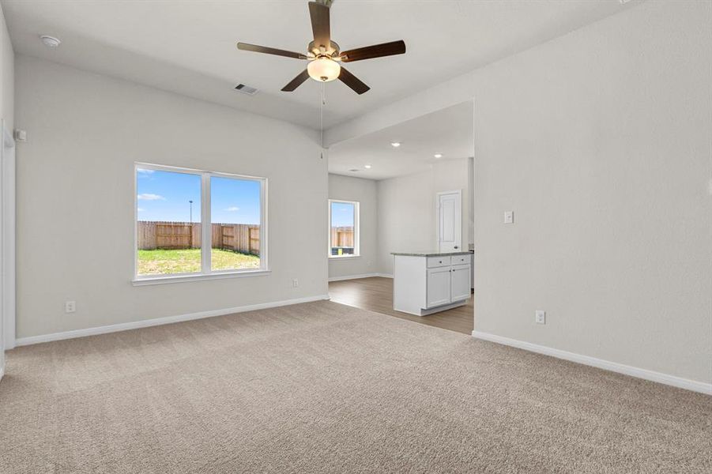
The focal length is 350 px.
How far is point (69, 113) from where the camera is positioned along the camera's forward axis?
3.81 m

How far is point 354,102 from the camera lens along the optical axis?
189 inches

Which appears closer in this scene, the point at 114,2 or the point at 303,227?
the point at 114,2

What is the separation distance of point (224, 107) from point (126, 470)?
14.7 ft

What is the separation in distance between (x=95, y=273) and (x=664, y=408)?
527 centimetres

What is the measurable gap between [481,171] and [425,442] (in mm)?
2844

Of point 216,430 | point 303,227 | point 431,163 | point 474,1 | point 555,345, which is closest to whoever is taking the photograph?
point 216,430

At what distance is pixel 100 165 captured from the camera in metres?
3.99

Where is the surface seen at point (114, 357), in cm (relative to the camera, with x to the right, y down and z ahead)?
(-221, 111, 321)

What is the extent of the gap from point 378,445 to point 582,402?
1484 millimetres

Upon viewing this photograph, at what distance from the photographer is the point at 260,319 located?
4648mm

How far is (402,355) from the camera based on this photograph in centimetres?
324

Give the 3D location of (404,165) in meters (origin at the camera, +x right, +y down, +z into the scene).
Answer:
(1.11, -1.64, 8.02)

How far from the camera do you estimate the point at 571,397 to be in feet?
7.93

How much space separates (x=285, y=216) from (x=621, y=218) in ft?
14.1

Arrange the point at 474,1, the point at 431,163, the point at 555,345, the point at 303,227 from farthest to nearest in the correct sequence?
the point at 431,163, the point at 303,227, the point at 555,345, the point at 474,1

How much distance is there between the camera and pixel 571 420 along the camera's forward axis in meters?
2.11

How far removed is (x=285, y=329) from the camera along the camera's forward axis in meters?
4.17

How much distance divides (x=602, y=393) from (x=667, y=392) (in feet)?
1.59

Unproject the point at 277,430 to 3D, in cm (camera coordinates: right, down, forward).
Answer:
(-45, 111, 201)

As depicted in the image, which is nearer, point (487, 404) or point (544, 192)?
point (487, 404)

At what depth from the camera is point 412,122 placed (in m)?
4.77

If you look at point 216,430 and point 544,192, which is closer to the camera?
point 216,430
